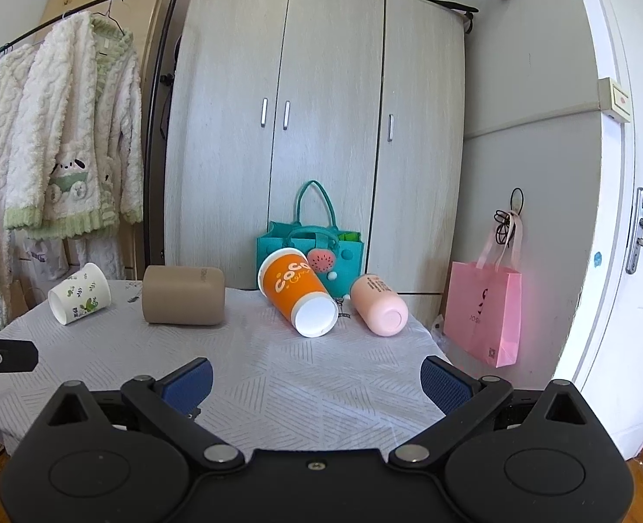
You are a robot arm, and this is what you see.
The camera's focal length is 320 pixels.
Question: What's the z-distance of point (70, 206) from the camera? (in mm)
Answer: 609 mm

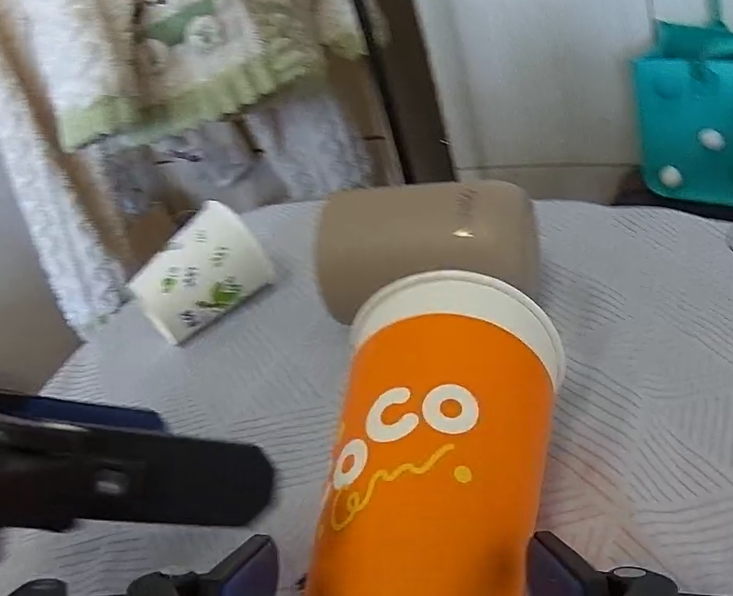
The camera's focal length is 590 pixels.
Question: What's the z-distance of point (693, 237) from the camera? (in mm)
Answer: 335 mm

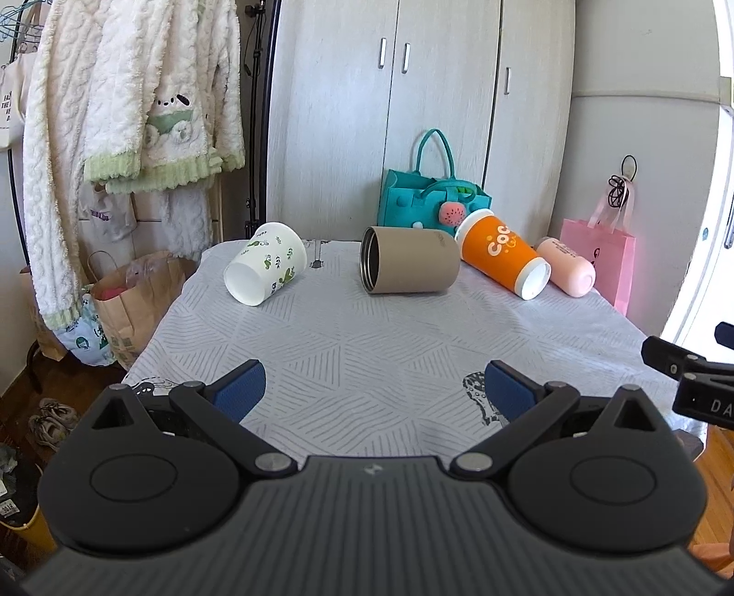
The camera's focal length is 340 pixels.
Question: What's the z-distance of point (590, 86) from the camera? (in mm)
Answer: 890 mm

